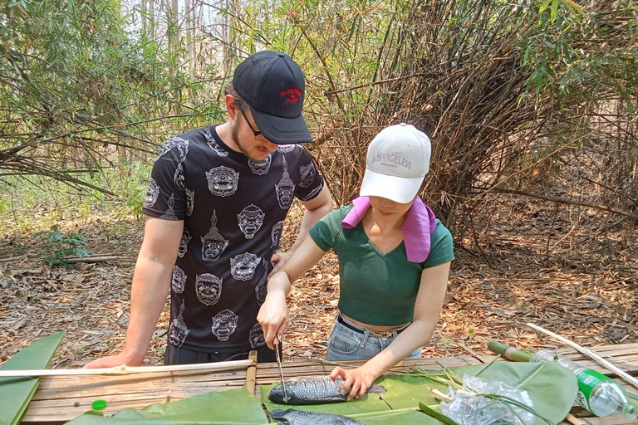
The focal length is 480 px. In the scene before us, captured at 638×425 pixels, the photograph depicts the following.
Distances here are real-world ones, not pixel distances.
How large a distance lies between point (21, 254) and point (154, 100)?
2.35 metres

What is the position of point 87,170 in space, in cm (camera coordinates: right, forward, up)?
(-257, 535, 47)

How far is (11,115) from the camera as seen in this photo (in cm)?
477

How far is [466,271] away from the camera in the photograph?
16.1ft

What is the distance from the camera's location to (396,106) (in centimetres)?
413

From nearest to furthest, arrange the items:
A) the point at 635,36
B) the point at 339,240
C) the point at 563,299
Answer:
the point at 339,240, the point at 635,36, the point at 563,299

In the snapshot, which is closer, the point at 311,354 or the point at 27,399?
the point at 27,399

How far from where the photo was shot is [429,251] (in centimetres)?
154

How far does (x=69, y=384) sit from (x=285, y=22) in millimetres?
3057

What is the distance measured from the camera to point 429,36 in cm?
388

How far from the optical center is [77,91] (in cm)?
437

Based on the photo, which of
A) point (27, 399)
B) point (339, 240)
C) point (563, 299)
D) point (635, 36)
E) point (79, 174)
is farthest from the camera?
point (79, 174)

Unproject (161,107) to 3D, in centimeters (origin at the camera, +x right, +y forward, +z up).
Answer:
(-148, 452, 99)

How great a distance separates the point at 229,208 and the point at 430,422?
0.91 metres

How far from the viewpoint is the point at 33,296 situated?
4.32 metres

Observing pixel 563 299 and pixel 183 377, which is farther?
pixel 563 299

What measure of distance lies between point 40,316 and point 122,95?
2.10m

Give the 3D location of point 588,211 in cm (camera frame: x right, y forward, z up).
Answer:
(331, 590, 2)

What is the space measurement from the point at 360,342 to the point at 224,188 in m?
0.71

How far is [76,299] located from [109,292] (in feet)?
0.93

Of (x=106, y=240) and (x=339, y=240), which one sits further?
(x=106, y=240)

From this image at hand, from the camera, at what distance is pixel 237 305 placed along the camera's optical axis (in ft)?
5.74

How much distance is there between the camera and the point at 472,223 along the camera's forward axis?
5.00 metres
